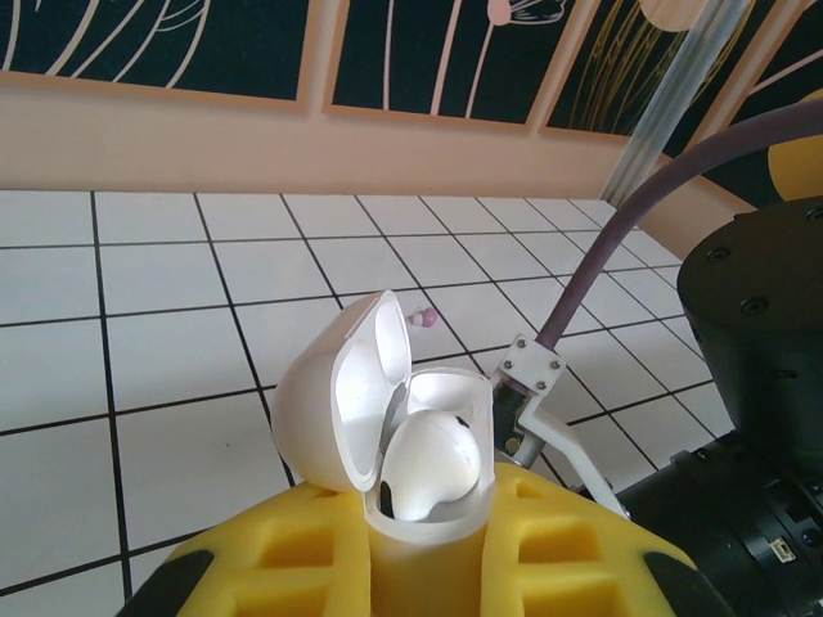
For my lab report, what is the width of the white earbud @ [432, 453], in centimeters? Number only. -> 1.5
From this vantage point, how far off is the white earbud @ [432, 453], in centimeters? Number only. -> 7.7
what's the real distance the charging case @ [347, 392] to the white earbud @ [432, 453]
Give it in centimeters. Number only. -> 1.6
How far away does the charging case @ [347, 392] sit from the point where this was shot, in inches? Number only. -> 3.2
